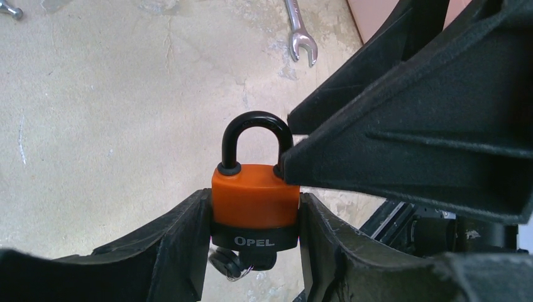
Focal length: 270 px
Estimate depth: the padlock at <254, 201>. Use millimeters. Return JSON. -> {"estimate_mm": 124}
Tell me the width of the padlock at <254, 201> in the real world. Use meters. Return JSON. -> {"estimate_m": 0.040}
